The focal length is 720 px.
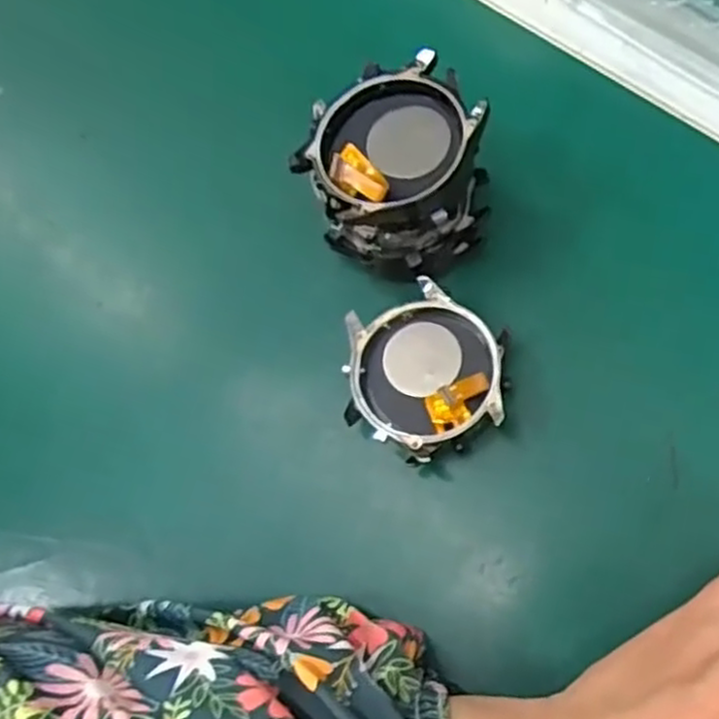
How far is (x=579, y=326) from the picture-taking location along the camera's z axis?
235mm

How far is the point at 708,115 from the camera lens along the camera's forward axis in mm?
247

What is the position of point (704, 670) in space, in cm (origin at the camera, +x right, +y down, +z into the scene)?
(8.3, 7.6, 15.3)

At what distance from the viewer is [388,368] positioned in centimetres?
23.4

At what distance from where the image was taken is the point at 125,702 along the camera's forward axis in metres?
0.175

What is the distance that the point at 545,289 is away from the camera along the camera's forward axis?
0.793ft

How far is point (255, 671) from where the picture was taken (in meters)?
0.177

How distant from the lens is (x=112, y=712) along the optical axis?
0.172 m

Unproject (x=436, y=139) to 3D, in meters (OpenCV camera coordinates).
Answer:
(0.025, -0.063, 0.221)

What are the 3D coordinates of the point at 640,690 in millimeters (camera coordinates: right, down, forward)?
(69, 82, 158)

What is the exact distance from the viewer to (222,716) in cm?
16.0

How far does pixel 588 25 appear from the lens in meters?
0.274
